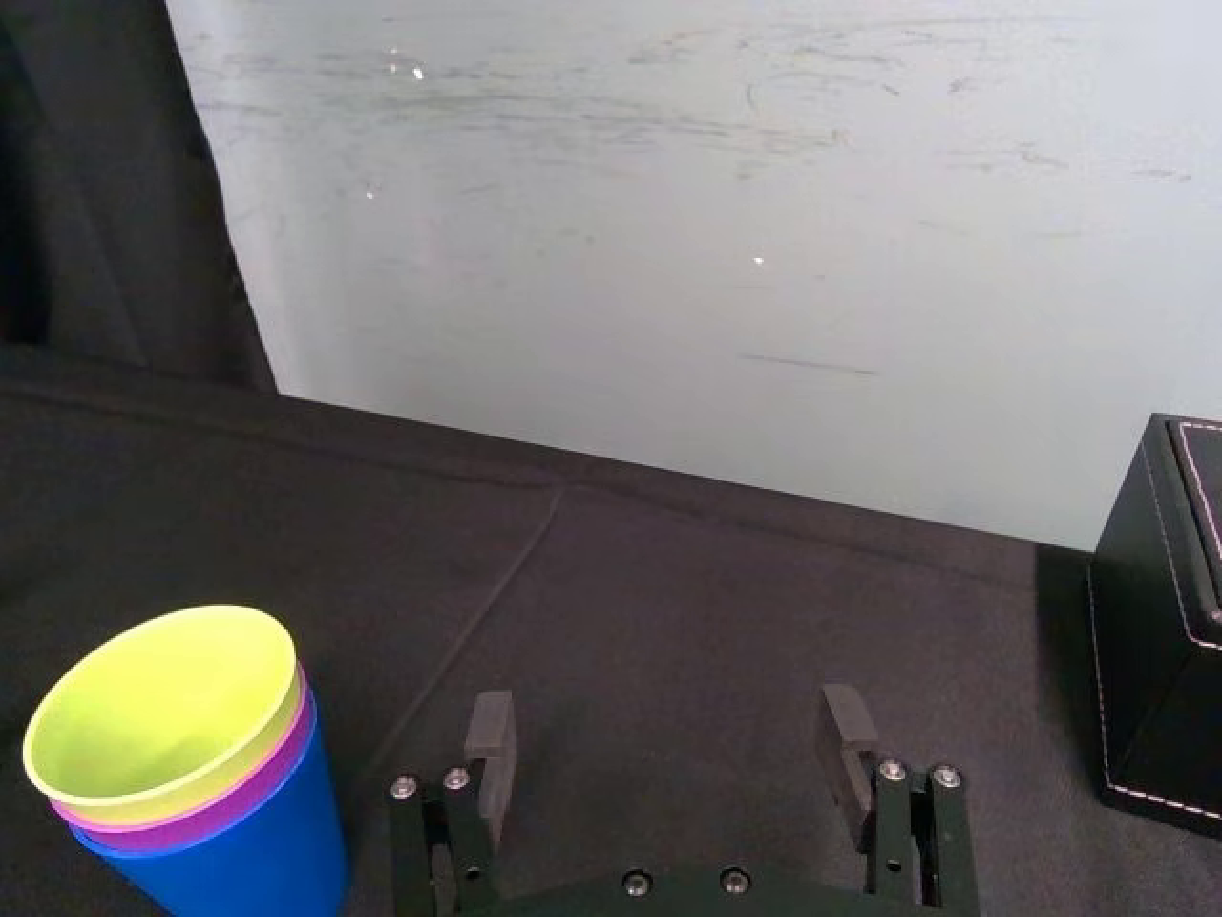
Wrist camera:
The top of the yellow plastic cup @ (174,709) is 0.106 m above the tabletop.
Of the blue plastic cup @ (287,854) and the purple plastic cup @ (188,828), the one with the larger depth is the blue plastic cup.
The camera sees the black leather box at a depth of 0.262 m.
